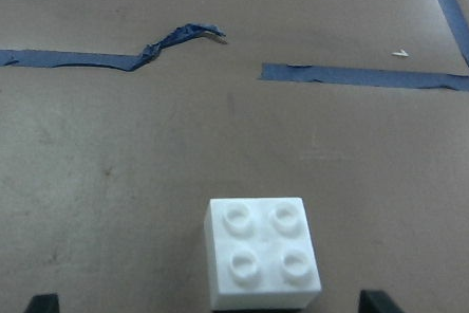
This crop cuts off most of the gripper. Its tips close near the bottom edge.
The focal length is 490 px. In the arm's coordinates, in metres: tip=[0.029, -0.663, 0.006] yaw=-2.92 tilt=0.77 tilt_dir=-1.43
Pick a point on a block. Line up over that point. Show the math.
Block: pixel (263, 253)
Going straight down, the gripper lands at: (206, 304)
Gap right in the picture: about 0.017 m
Gap up in the picture: about 0.010 m
Picture right, in the arm's axes = (cos(yaw), sin(yaw)) = (cos(-2.92), sin(-2.92)) = (-0.976, -0.220)
Picture up, in the arm's axes = (-sin(yaw), cos(yaw)) = (0.220, -0.976)
Move = gap right * picture right + gap up * picture up = 0.017 * (-0.976, -0.220) + 0.010 * (0.220, -0.976) = (-0.014, -0.013) m
New position = tip + move = (0.029, -0.663) + (-0.014, -0.013) = (0.015, -0.676) m
Length of the move = sqrt((-0.014)^2 + (-0.013)^2) = 0.019 m
Already lined up (within 0.02 m)? 0.019 < 0.02, so yes
